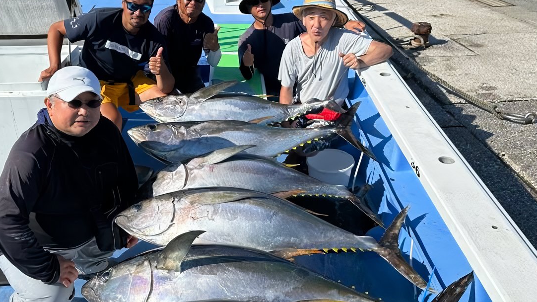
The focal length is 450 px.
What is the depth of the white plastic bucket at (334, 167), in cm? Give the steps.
Edges: (307, 164), (354, 164)
True span ≈ 34.2 cm
Apparent span = 354 - 307 = 47 px
Depth = focal length * true span / apparent span = 450 * 34.2 / 47 = 327.4 cm
